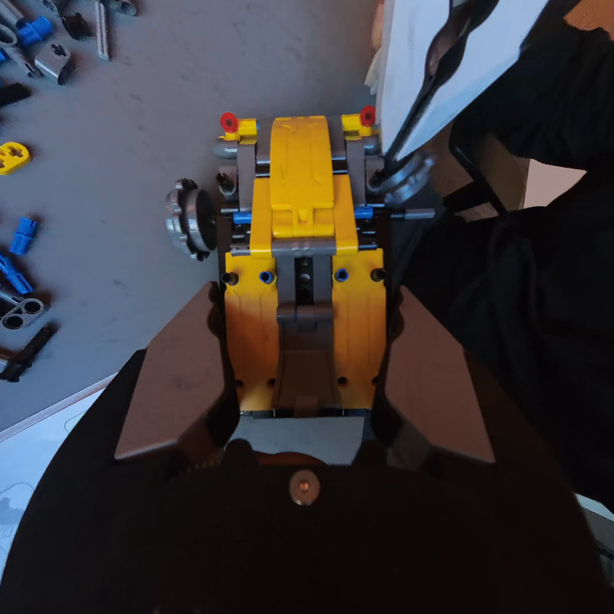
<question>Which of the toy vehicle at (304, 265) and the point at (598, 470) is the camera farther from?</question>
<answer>The point at (598, 470)</answer>
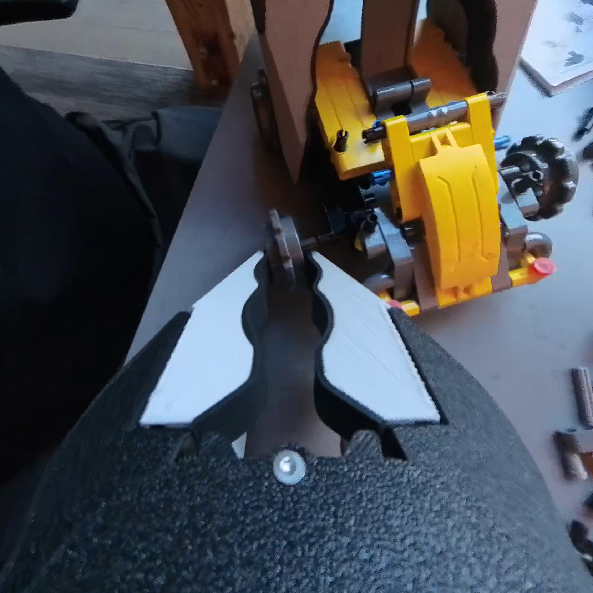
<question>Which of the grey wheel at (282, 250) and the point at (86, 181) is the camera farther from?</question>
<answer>The point at (86, 181)</answer>
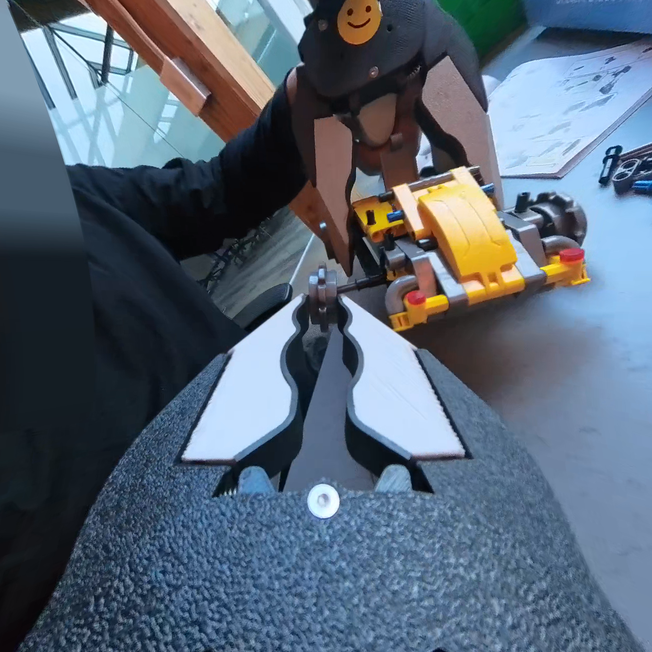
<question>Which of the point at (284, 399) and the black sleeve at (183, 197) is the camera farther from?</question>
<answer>The black sleeve at (183, 197)</answer>
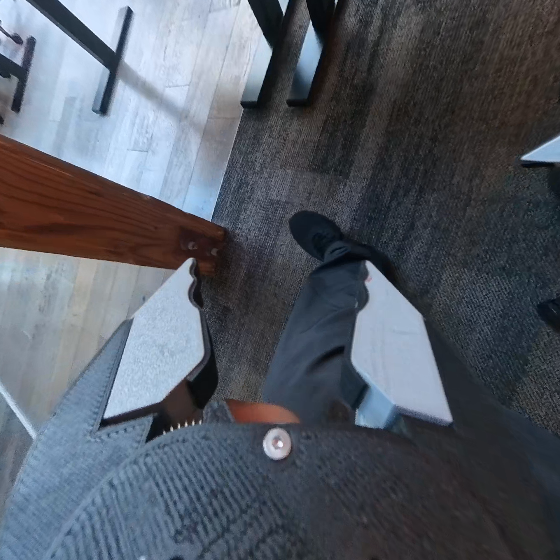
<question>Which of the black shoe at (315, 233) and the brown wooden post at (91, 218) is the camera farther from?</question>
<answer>The black shoe</answer>
